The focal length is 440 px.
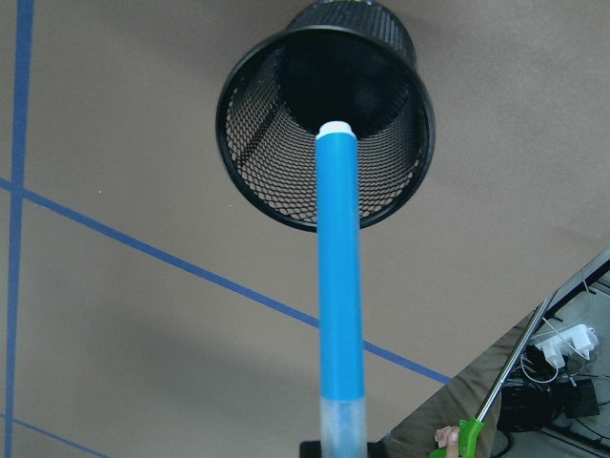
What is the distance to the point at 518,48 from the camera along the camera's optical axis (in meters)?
0.226

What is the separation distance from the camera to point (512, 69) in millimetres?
233

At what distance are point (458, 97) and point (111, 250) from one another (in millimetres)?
288

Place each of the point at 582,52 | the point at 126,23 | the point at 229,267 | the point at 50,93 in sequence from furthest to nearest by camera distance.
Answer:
1. the point at 229,267
2. the point at 50,93
3. the point at 126,23
4. the point at 582,52

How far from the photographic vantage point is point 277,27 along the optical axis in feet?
0.801

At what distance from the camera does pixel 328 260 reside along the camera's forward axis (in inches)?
5.36

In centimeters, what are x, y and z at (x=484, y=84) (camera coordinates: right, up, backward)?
(9.8, 7.8, -23.9)

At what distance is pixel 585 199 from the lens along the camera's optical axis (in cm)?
26.5

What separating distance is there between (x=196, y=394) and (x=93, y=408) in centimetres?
14.6

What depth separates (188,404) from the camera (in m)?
0.471

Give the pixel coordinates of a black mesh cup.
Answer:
(386, 170)

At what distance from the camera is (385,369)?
38.5 centimetres

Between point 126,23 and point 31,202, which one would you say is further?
point 31,202

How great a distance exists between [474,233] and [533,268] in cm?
5.0

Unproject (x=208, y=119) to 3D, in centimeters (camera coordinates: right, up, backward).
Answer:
(-6.3, 7.0, -28.6)

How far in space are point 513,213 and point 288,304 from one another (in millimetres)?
185

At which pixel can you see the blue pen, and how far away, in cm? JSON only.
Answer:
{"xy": [340, 287], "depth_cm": 13.4}

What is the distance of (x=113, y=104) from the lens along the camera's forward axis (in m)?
0.293

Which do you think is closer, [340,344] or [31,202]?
[340,344]
